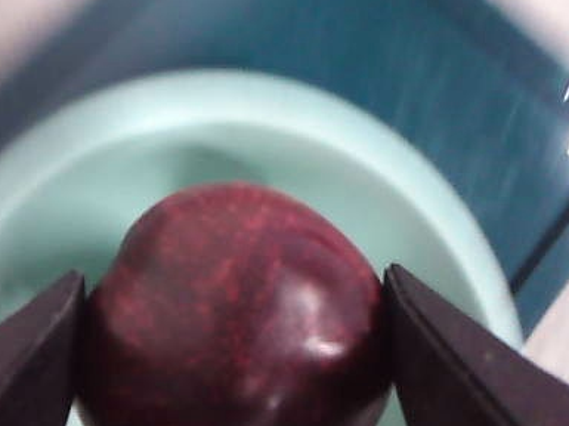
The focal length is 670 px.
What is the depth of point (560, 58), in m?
0.224
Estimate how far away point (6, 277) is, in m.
0.186
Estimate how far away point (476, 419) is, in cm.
8.2
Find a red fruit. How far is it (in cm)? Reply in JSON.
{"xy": [234, 355], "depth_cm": 9.6}
